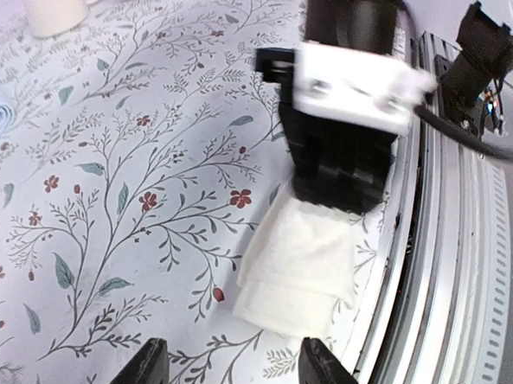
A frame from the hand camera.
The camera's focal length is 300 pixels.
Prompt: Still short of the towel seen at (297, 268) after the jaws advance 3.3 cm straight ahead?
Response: Yes.

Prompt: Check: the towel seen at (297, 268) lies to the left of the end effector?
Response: No.

